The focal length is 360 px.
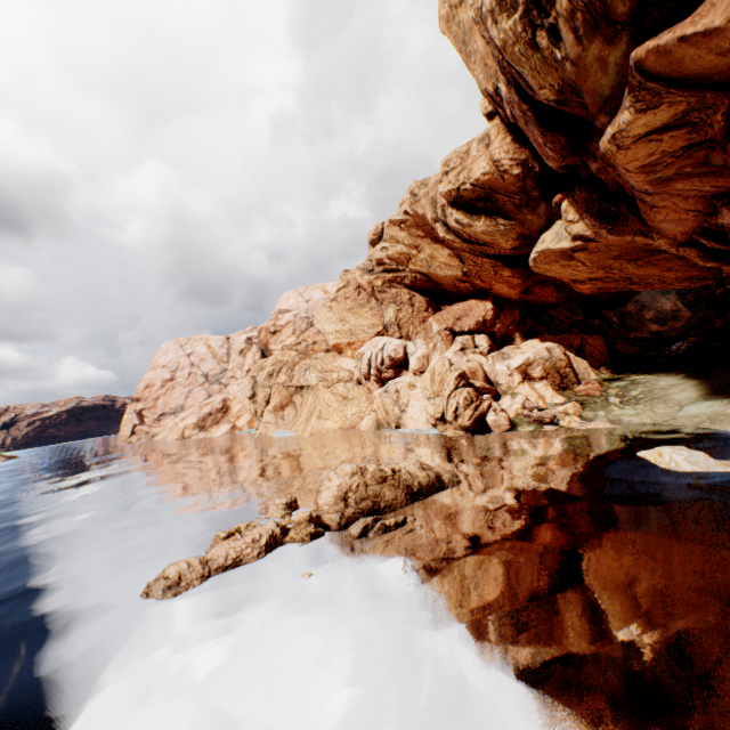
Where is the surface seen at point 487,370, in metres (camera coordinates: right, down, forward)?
(14.94, 0.63, 44.47)

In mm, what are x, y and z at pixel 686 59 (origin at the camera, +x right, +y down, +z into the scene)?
(12914, -12271, 14680)

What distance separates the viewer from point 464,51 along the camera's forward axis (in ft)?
106

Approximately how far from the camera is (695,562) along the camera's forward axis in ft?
37.4

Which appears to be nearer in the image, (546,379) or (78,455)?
(546,379)

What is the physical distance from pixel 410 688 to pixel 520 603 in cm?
425

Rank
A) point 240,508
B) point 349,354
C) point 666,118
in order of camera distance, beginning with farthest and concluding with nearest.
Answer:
point 349,354 → point 240,508 → point 666,118

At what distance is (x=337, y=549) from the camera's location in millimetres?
15859

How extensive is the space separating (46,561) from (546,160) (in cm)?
4343

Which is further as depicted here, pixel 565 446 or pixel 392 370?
pixel 392 370

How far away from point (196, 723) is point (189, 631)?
383 centimetres

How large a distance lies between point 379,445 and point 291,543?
22282mm

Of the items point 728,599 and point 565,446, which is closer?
point 728,599

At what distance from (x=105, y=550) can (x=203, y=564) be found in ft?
27.9

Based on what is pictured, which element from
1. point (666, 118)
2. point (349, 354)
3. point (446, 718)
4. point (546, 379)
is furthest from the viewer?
point (349, 354)

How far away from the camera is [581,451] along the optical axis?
25.8m

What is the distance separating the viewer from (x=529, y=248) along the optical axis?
41094 mm

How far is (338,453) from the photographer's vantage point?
123ft

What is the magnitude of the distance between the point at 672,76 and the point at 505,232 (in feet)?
74.0

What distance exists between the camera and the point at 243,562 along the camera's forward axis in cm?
1564

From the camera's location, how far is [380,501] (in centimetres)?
1931

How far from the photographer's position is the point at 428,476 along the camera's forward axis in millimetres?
21297

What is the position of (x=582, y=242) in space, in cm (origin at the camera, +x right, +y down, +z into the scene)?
(1961, -1106, 3294)
